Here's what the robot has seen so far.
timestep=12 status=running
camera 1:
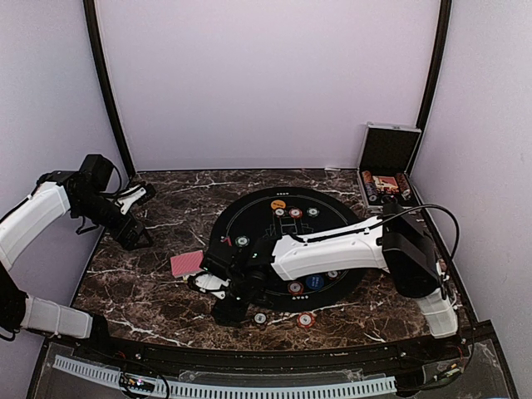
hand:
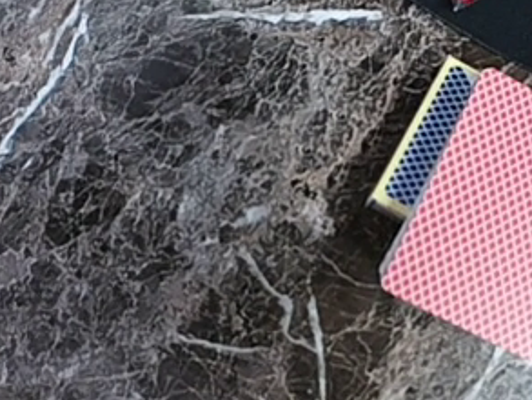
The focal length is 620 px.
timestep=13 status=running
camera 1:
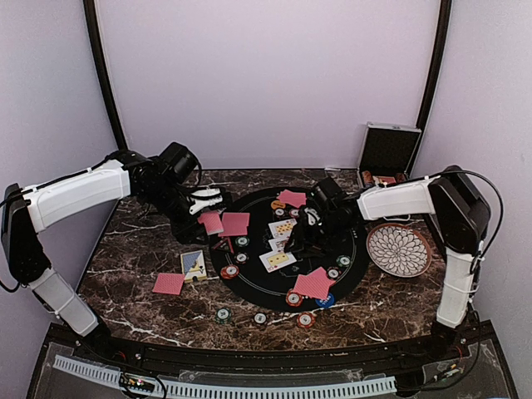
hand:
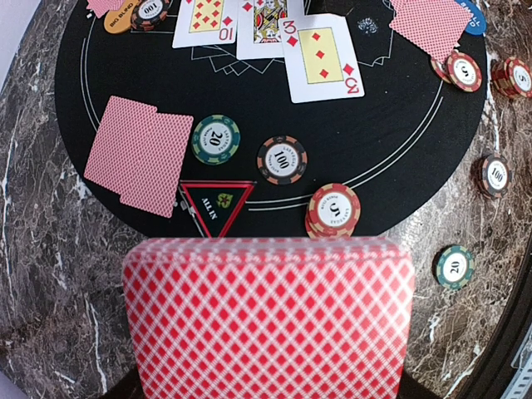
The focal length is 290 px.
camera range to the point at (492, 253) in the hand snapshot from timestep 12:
0.20m.
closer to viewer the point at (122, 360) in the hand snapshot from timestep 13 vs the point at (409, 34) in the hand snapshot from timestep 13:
The point at (409, 34) in the hand snapshot from timestep 13.
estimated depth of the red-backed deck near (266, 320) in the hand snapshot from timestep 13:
0.05m.
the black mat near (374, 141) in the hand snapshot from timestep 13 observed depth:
0.22m.
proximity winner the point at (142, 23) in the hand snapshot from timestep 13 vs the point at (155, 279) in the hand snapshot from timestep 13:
The point at (155, 279) in the hand snapshot from timestep 13.
